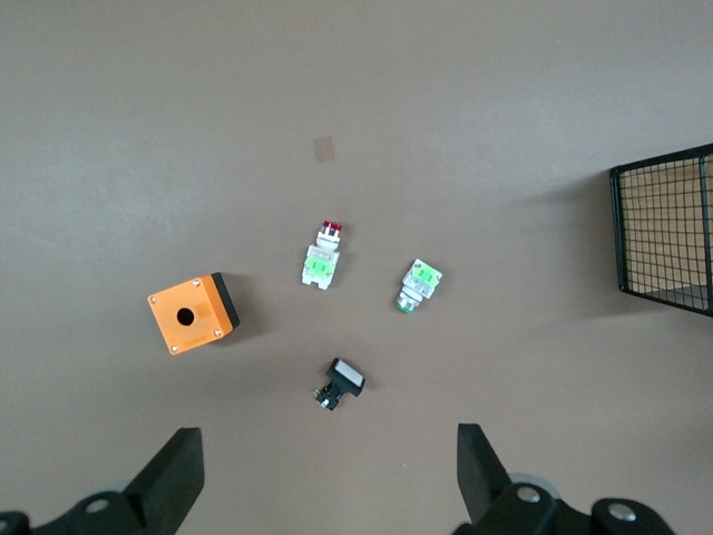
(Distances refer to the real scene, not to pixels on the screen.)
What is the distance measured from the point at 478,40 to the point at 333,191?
0.826ft

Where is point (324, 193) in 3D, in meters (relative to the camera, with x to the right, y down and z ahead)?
(-0.045, -0.100, 0.548)

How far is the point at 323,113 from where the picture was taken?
536 millimetres

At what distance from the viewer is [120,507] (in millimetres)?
102

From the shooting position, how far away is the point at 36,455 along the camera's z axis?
24.06 inches

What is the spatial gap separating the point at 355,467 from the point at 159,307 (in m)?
0.34

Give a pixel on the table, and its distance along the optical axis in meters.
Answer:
[329,474], 0.596 meters

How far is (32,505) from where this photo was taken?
0.62 m

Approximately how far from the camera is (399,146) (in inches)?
21.14

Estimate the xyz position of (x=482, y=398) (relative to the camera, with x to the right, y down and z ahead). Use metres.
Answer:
(0.163, 0.168, 0.573)

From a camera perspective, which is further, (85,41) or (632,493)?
(632,493)

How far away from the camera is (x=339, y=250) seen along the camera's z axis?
1.826 ft

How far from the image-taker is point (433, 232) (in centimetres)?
54.9

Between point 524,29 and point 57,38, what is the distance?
1.895 ft

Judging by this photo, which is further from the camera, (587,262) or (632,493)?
(632,493)

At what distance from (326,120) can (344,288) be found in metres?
0.21

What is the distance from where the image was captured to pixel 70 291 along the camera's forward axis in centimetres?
57.9
